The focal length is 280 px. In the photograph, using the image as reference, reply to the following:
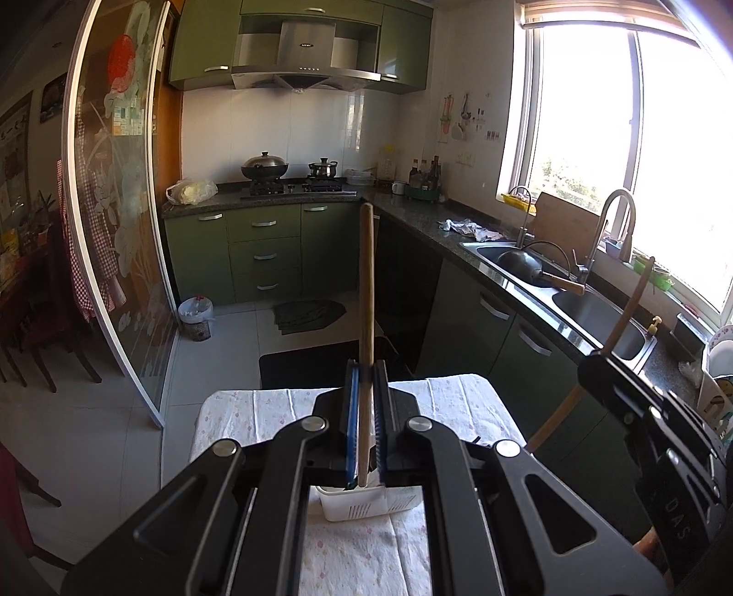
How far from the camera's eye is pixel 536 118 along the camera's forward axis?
1.08 metres

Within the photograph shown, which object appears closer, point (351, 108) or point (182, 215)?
point (182, 215)

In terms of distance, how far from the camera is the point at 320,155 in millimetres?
2006

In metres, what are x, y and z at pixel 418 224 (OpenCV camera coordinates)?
(0.256, -0.355, 1.269)

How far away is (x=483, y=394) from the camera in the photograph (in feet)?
1.75

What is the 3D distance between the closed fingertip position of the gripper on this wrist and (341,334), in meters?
1.69

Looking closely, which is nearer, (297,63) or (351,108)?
(297,63)

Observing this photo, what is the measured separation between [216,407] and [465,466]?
1.696ft

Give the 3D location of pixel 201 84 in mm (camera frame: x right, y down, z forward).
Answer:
(-1103, -1466, 1241)

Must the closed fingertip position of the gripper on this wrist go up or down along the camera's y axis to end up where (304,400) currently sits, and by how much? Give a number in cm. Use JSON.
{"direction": "down", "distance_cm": 15.2}

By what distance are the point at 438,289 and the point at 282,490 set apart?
3.701ft

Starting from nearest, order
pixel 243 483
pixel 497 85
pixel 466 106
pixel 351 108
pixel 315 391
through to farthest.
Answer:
pixel 243 483, pixel 315 391, pixel 497 85, pixel 466 106, pixel 351 108

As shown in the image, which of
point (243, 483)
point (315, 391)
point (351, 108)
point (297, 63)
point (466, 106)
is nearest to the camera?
point (243, 483)

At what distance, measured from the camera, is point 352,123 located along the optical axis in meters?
1.96

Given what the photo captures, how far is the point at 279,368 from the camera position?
1.50 meters

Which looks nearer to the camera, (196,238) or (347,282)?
(196,238)

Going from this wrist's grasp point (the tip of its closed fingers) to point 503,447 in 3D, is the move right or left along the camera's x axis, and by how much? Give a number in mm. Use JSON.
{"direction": "right", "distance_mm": 39}

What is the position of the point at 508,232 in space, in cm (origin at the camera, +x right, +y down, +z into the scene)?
(75.4, -35.5, 131.0)

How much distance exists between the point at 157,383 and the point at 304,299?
1225 millimetres

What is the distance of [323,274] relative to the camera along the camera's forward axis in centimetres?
197.9

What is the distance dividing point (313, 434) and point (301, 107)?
7.539 feet

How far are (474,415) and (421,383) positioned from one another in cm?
13.0

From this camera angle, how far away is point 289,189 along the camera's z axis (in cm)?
175.0

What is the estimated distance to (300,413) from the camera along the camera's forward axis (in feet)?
1.53

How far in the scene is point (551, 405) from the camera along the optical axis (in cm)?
62.6

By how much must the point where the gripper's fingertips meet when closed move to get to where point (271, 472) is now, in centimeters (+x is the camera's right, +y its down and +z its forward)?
(-2.2, 0.7, -7.3)

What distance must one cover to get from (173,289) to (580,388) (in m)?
2.05
